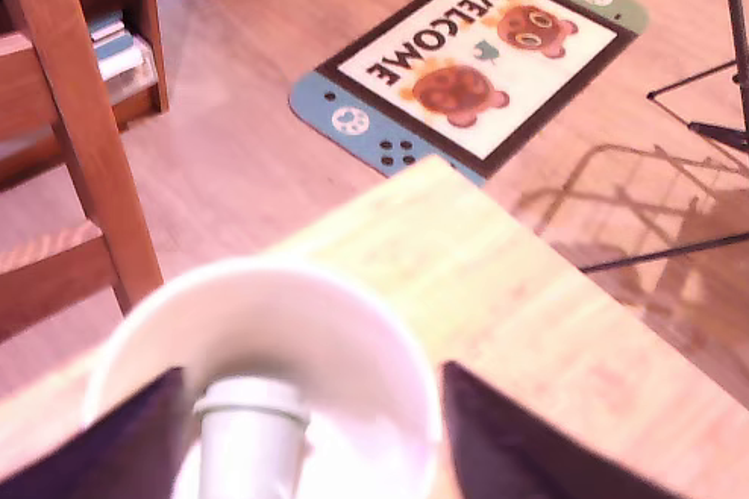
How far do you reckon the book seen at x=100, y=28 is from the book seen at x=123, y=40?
About 45 mm.

